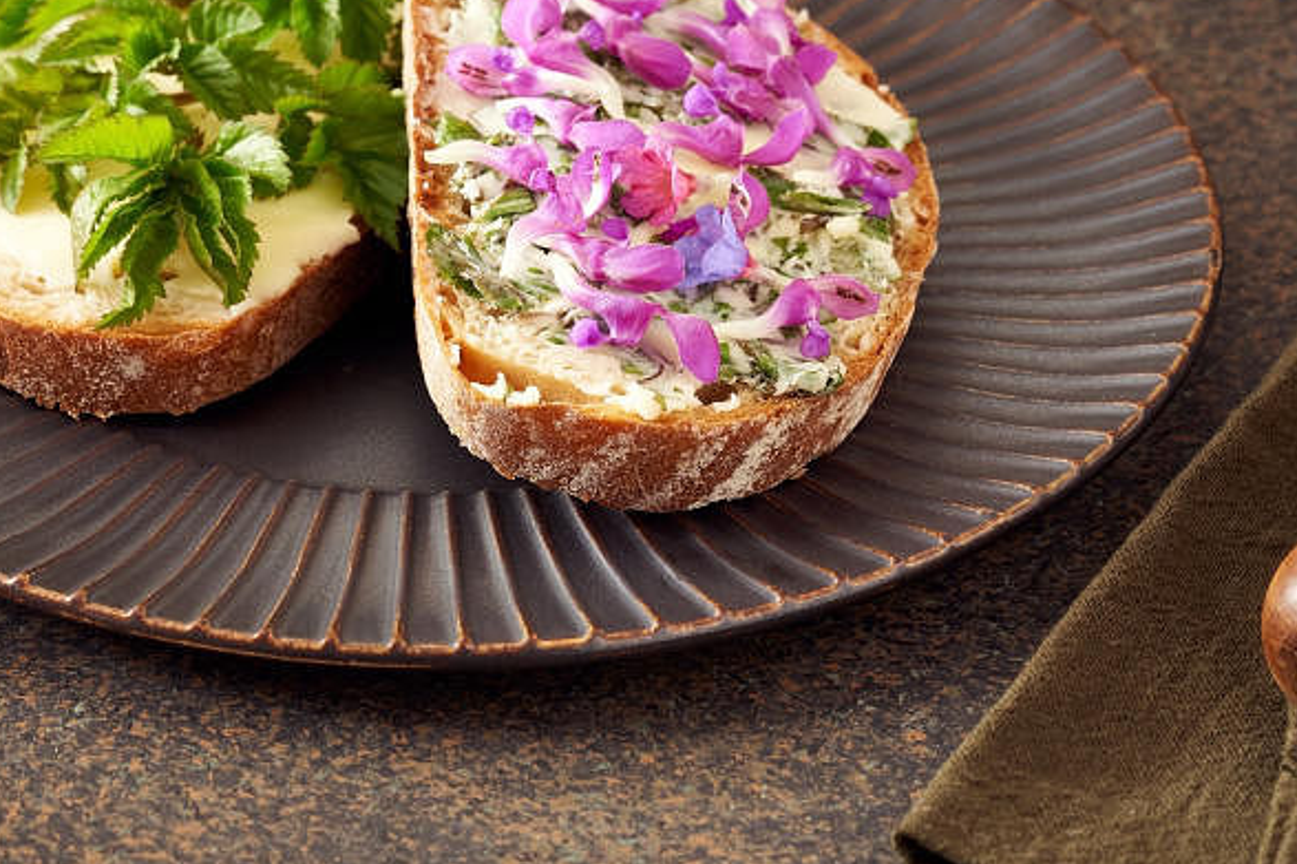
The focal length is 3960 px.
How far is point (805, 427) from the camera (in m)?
0.569
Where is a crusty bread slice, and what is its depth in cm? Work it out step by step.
Position in the image: (560, 385)
Endpoints: (405, 96), (798, 471)
Span in the image = √((798 - 405)² + (471 - 96)²) = 543 px
Real span ≈ 7.8 cm
Distance from the camera = focal length × real span / span in the image = 3960 × 7.8 / 543 = 56.9 cm
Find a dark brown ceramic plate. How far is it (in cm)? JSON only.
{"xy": [350, 416], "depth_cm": 59.7}
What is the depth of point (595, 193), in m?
0.571
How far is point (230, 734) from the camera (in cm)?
55.4
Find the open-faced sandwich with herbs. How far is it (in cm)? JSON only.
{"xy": [644, 208], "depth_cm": 57.4}
